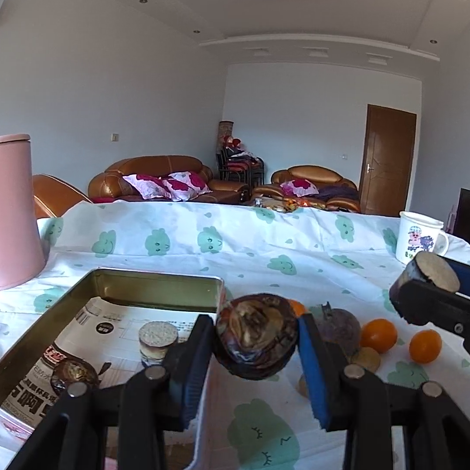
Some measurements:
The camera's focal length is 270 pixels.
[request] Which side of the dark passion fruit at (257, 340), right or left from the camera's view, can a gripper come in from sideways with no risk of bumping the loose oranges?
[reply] left
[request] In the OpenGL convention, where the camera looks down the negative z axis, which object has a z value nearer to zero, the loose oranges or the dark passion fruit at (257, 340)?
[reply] the dark passion fruit
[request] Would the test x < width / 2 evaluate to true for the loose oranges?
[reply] no
